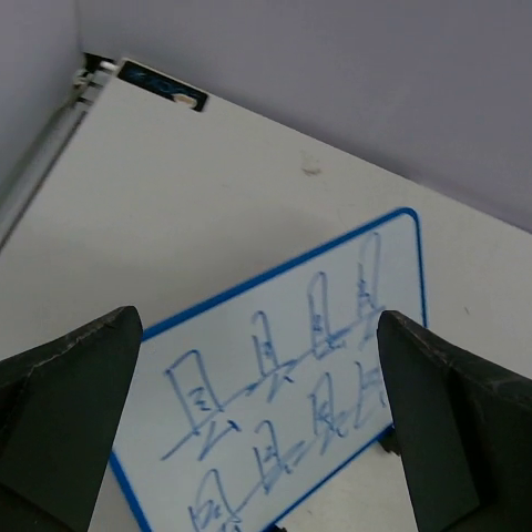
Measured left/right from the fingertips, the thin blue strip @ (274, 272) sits 6 mm right.
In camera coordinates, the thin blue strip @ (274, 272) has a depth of 303 mm.
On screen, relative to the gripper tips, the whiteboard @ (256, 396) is lower.
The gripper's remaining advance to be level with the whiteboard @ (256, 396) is 48 mm.
